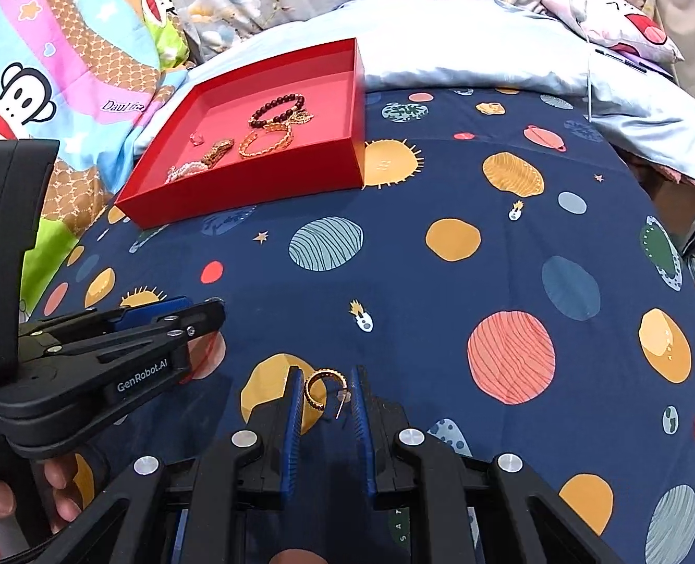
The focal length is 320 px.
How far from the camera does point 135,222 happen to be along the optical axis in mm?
278

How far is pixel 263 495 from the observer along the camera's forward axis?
0.200 feet

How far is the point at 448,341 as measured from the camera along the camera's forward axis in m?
0.150

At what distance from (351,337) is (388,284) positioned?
37mm

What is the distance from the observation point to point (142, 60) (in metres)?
0.545

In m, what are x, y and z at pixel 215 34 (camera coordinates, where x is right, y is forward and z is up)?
(-0.472, 0.874, 0.946)

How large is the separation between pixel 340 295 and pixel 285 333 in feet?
0.121

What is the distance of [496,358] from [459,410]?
0.103 feet

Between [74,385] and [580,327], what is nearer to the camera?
[74,385]

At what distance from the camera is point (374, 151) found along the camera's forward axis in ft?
0.872

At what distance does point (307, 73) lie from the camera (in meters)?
0.362

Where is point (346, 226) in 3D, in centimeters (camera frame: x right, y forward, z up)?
(0.0, 21.3, 3.7)

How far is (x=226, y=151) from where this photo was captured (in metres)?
0.321

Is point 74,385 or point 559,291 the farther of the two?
point 559,291

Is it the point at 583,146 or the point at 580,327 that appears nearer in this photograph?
the point at 580,327

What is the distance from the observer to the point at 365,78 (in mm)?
346

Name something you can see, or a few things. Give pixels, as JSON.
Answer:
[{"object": "gold hoop earring", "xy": [318, 389]}]

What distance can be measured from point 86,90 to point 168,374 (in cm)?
75.8
